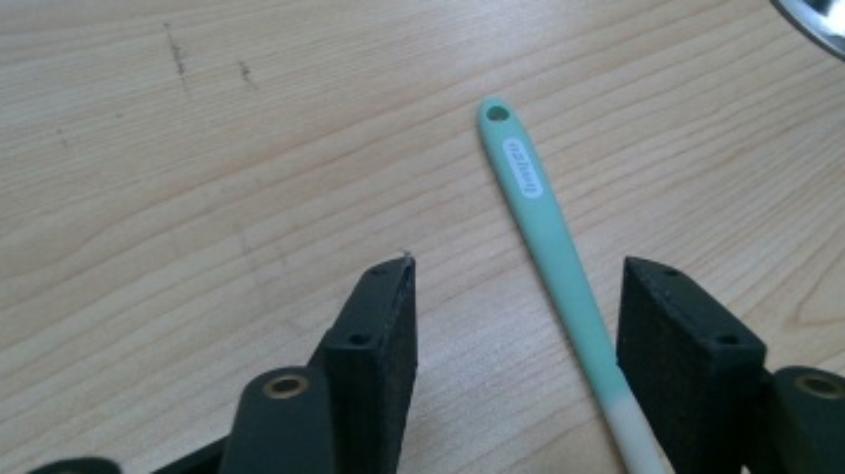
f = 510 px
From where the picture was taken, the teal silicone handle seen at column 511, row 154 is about 16.7 cm away.
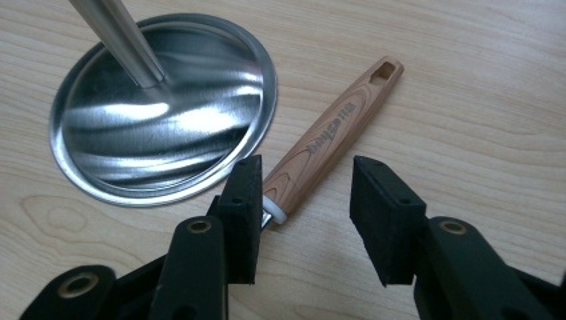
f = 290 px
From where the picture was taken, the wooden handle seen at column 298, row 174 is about 14.1 cm away.
